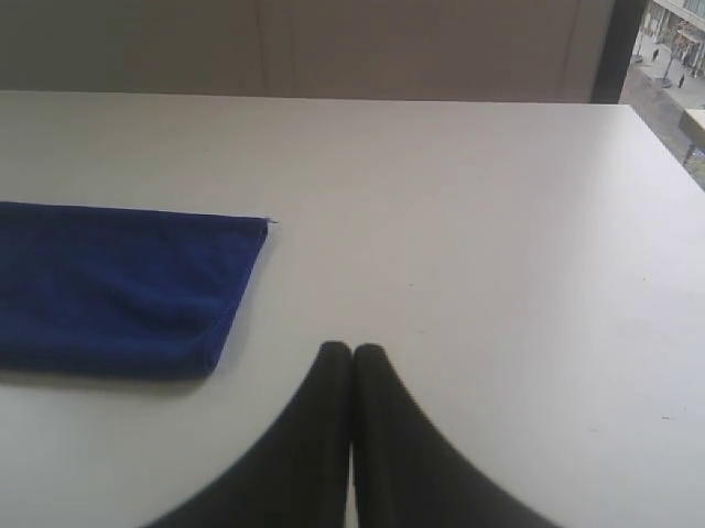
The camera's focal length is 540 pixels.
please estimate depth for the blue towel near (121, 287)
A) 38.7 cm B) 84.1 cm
A)
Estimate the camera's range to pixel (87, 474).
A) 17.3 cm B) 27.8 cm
B)
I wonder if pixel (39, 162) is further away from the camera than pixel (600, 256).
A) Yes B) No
A)
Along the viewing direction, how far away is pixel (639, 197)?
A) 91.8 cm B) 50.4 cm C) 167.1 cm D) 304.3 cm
B)
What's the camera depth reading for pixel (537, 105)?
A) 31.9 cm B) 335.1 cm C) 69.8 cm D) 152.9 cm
C)
